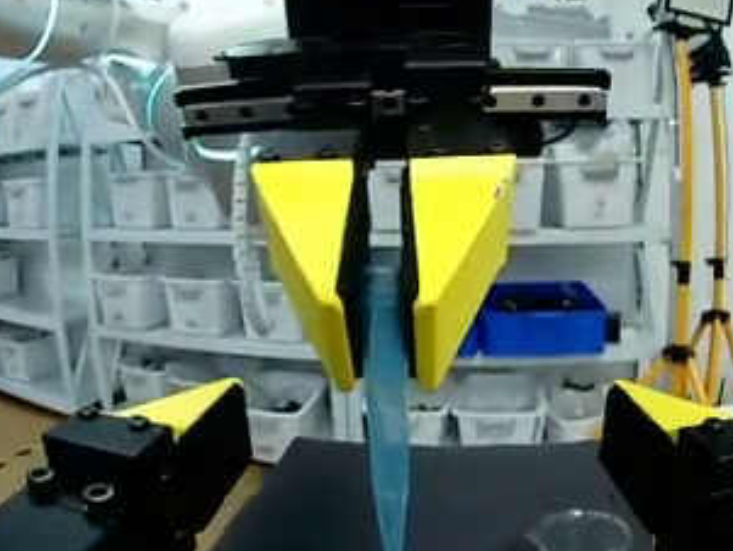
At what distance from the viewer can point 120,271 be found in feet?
8.301

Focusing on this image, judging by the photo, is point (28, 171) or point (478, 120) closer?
point (478, 120)

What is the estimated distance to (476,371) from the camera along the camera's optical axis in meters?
2.030

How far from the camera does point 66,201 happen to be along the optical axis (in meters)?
2.239

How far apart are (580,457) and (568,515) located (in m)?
0.254

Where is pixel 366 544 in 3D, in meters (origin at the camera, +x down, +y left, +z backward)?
(0.250, 0.007, -0.430)

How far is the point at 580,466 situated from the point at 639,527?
0.138 metres

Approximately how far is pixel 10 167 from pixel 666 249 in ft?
12.148

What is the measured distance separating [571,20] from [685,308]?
1.374m

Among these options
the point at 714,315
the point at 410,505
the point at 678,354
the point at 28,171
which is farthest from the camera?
the point at 28,171

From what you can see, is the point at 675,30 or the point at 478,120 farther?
the point at 675,30

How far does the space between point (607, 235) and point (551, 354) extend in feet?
1.430

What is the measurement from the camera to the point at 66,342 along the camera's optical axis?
208.4 cm

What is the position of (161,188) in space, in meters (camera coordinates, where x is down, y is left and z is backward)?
(-0.338, 0.866, -2.022)

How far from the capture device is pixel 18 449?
1875 millimetres

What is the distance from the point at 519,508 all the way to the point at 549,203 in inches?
52.92

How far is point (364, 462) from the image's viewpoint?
0.595 meters

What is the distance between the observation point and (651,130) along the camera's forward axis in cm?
172.2

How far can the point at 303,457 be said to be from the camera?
60.6cm

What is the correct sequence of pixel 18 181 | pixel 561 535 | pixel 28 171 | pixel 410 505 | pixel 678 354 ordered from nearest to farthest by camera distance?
pixel 561 535
pixel 410 505
pixel 678 354
pixel 18 181
pixel 28 171

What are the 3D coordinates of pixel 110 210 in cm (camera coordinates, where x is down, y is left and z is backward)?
(-28.6, 130.7, -237.3)

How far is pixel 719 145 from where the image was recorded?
1542 mm
